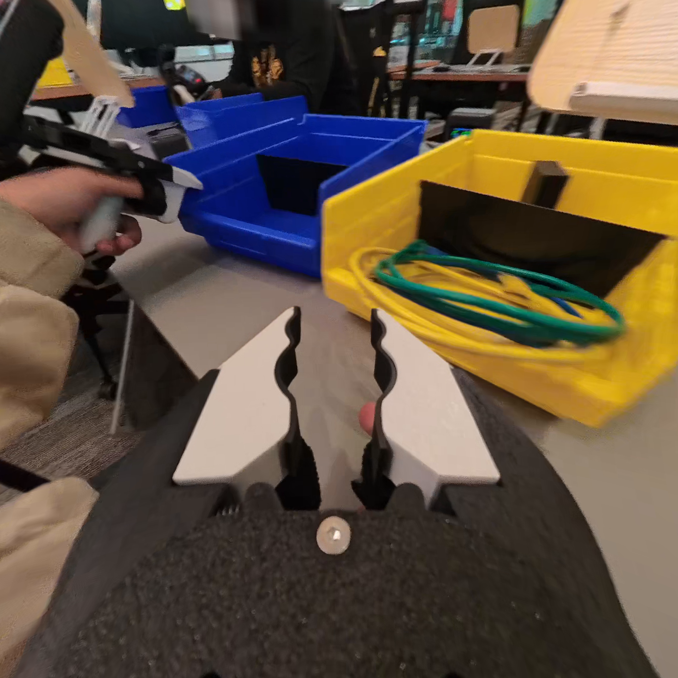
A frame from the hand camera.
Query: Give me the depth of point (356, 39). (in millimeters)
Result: Estimated at 1128 millimeters.
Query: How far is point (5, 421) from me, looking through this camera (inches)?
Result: Around 9.0 inches.
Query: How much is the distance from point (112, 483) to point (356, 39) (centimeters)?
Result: I get 162.3 centimeters.
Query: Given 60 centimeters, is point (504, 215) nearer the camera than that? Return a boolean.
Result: True
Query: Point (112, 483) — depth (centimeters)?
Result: Estimated at 6.1 centimeters.
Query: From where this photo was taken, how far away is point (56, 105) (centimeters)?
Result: Estimated at 127.7 centimeters.
